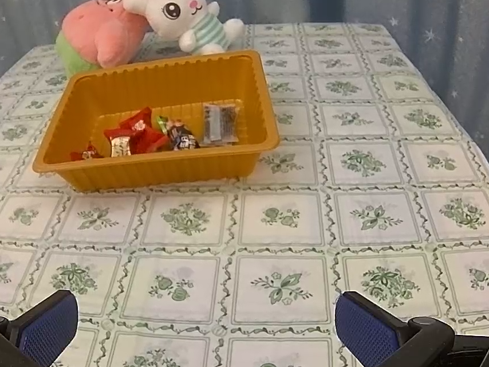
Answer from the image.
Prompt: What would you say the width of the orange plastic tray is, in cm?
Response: 27 centimeters

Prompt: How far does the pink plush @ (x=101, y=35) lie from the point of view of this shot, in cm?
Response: 63 centimeters

